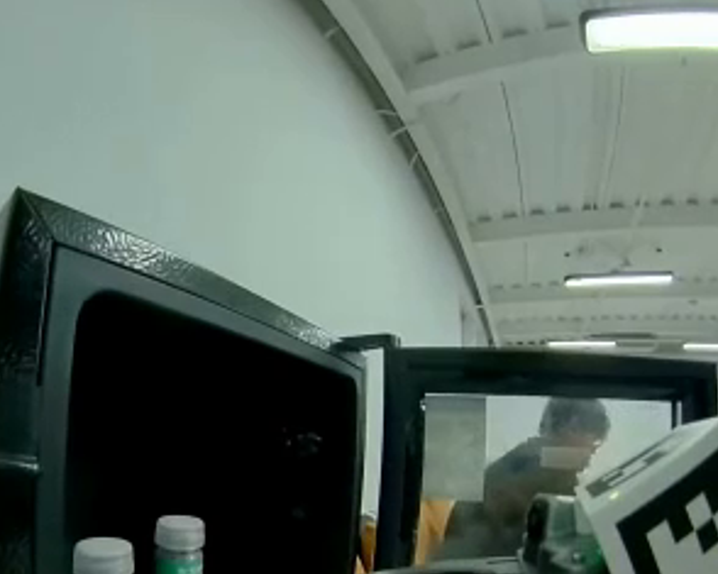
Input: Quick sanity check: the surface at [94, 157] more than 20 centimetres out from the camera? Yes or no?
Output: yes
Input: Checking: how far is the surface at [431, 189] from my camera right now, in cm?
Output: It's roughly 318.8 centimetres from the lens.
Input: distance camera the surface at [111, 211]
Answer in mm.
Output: Roughly 515 millimetres.
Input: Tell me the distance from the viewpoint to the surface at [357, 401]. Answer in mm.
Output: Approximately 397 millimetres.
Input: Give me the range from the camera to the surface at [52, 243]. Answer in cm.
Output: Around 12.0 centimetres.
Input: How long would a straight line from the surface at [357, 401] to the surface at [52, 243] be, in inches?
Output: Roughly 13.3 inches.
